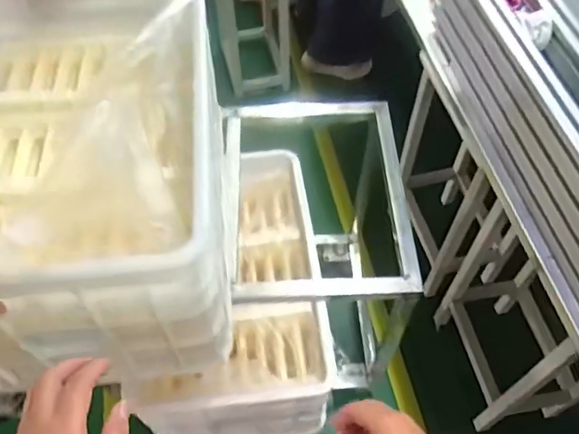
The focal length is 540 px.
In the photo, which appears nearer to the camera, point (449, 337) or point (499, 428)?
point (499, 428)

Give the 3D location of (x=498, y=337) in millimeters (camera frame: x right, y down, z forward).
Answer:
(555, 322, 1454)

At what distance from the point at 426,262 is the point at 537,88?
2.774 ft

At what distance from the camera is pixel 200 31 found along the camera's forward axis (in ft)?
2.268

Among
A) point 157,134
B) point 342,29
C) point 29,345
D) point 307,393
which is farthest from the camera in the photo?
point 342,29

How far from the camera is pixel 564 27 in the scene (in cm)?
68.2

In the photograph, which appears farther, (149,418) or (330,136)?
(330,136)

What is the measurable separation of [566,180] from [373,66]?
133.6 cm

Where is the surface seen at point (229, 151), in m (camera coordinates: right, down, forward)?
(-0.109, -0.120, 0.974)

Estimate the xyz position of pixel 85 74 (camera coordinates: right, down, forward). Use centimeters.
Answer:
(-32.3, -22.6, 83.8)

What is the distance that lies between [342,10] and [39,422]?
5.773 ft

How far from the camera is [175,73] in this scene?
74.2 cm

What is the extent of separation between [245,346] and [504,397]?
1.826 ft

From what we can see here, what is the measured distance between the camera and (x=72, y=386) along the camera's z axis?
1.210ft

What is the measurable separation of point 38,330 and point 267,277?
569 mm

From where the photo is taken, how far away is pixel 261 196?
1206 mm

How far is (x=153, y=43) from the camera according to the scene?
72.1 centimetres

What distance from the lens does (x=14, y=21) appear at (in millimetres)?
797

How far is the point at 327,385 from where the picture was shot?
0.941 m

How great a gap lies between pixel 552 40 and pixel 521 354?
0.957 metres

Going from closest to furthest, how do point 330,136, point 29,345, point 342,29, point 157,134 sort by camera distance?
point 29,345 → point 157,134 → point 330,136 → point 342,29

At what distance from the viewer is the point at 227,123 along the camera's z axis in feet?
3.264

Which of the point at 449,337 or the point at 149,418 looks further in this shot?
the point at 449,337
